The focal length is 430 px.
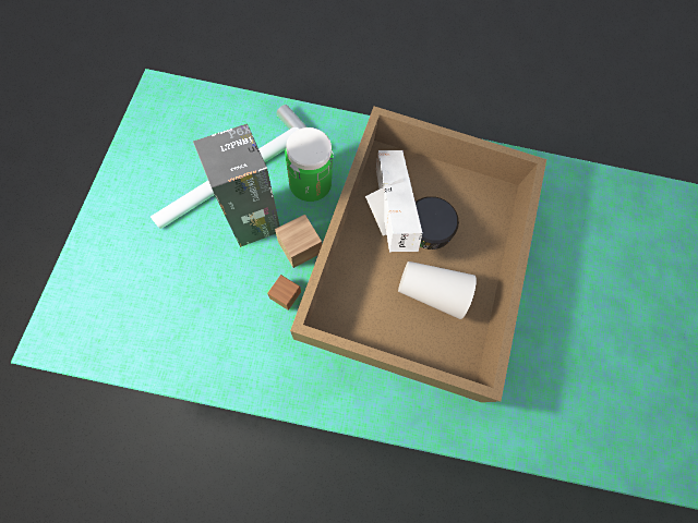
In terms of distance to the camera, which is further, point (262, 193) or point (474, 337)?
point (474, 337)

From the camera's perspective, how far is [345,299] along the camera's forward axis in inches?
26.98

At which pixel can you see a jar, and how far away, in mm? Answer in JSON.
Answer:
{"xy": [309, 163], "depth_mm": 633}

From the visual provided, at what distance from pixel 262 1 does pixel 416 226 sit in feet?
4.97

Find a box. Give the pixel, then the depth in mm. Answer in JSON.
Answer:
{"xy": [398, 203], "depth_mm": 650}

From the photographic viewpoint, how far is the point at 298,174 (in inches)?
25.91

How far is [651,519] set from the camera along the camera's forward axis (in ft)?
3.85

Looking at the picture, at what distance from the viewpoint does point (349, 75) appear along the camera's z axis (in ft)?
5.26

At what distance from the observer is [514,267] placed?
2.152 ft

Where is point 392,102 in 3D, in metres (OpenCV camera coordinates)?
(0.158, -0.580, 1.575)

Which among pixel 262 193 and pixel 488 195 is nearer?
pixel 262 193

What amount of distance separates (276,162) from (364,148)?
6.60 inches

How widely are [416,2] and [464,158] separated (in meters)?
1.32

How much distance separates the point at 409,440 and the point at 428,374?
0.382 ft

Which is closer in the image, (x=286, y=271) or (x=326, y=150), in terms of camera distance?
(x=326, y=150)

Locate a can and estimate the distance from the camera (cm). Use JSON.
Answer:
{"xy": [436, 221], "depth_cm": 70.2}

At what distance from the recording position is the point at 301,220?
0.67 meters

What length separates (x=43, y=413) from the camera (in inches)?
45.81

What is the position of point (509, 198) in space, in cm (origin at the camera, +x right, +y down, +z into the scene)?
(28.6, -11.1, 76.5)

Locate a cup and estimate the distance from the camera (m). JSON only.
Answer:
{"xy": [438, 288], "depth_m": 0.634}

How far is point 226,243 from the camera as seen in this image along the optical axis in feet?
2.32
